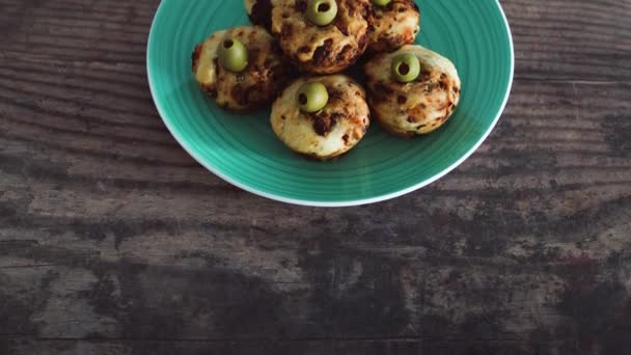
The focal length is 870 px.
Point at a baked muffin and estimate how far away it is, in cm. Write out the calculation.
Position in the image: (321, 116)
Opposite edges: (271, 123), (368, 110)
Span in the image = √((368 − 271)² + (123 − 110)²) = 98 px
Real span ≈ 6.7 cm
Distance from the camera = focal length × real span / span in the image = 870 × 6.7 / 98 = 59.5 cm
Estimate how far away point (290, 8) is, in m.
0.588
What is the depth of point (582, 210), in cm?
64.9
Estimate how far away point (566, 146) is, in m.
0.676
